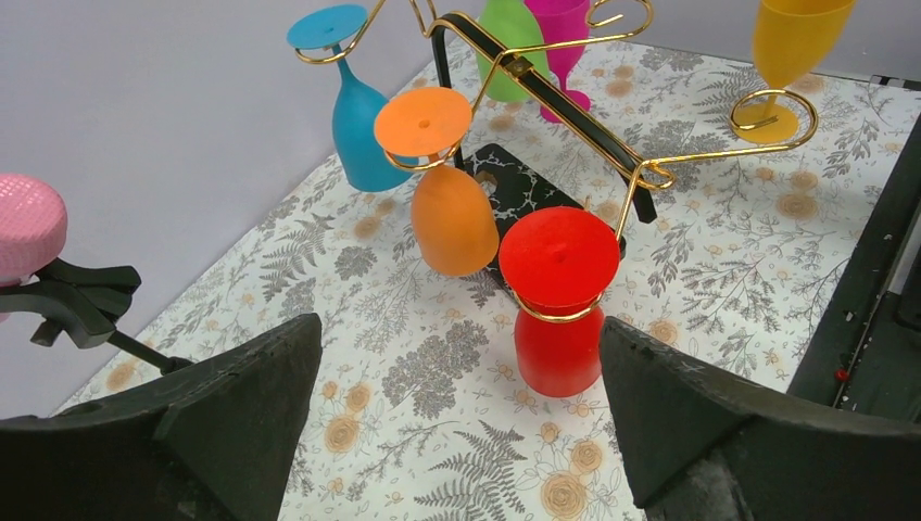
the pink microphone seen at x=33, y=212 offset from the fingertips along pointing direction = 8.4 cm
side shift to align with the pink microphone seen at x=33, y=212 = Left: 20.9 cm
